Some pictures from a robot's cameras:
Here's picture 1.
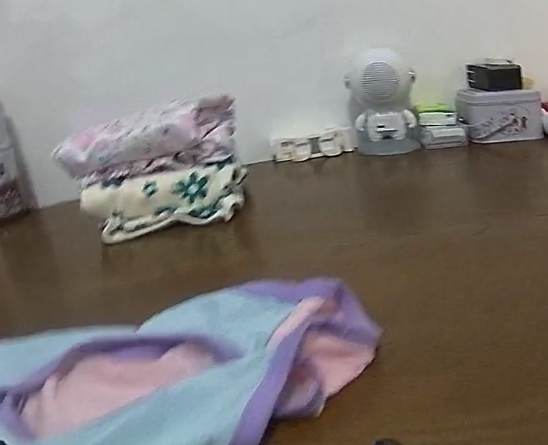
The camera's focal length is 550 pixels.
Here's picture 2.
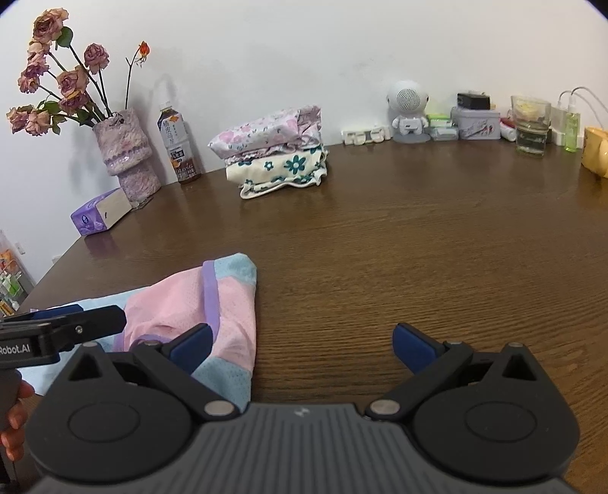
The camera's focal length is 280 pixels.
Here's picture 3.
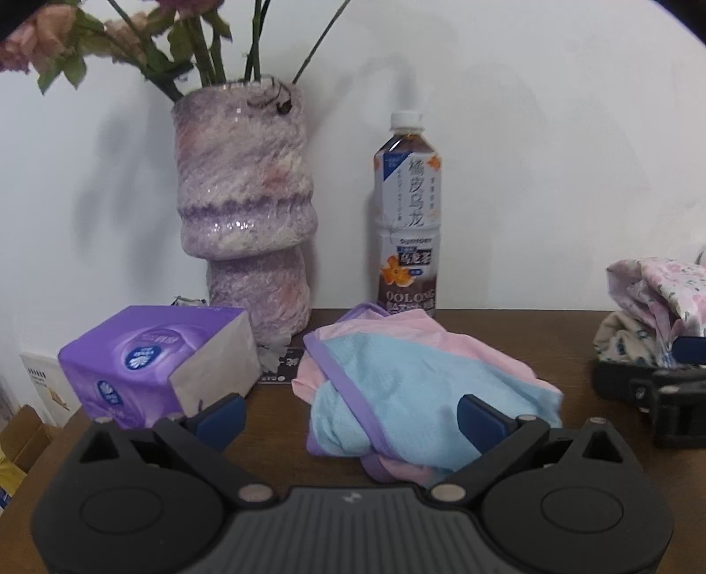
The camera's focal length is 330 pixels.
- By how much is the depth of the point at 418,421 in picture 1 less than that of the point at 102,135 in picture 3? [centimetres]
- 8.9 cm.
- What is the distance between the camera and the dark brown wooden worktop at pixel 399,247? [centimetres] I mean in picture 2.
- ~26.2 cm.
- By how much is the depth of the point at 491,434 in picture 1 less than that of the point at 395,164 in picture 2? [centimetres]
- 22.9 cm.
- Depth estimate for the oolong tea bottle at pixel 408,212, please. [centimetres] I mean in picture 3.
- ~27.6 cm.
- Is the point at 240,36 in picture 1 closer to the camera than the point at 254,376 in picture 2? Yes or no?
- No.
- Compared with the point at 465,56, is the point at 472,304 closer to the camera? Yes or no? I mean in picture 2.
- Yes.
